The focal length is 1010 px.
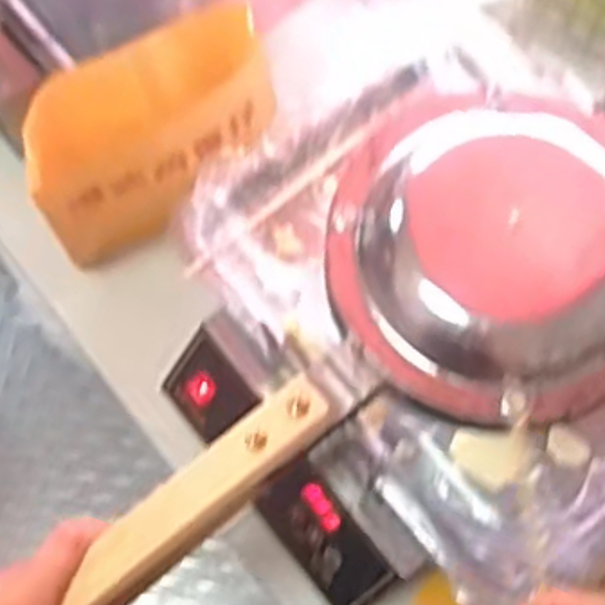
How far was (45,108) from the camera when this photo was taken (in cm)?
65.5

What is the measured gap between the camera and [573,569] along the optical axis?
0.601 metres

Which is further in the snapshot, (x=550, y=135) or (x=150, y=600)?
(x=150, y=600)

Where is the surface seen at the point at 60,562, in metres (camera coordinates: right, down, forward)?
(-0.118, 0.127, 0.483)

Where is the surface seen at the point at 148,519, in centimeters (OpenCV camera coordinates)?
(-7.7, 10.9, 49.8)

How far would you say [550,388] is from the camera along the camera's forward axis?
20.72 inches

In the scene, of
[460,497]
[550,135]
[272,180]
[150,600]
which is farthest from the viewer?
[150,600]

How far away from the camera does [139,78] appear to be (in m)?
0.679

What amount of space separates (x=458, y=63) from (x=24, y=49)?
324 millimetres

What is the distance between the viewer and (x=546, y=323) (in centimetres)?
52.2

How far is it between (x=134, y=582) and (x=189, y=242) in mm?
256

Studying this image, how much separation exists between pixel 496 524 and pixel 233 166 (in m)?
0.295

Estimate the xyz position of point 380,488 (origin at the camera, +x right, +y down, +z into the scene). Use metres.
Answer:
(0.050, 0.118, 0.633)

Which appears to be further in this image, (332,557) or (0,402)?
(0,402)

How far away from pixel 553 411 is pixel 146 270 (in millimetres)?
388

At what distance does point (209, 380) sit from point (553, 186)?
0.274 meters

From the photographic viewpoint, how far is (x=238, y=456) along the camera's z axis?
50.7 cm

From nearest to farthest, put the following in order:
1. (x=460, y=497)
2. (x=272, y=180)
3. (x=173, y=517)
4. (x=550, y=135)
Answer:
(x=173, y=517) → (x=550, y=135) → (x=460, y=497) → (x=272, y=180)

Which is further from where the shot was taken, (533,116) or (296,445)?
(533,116)

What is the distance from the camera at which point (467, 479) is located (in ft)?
2.091

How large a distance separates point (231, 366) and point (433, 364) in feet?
0.624

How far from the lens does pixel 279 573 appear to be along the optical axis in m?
0.717

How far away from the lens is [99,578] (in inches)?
19.20
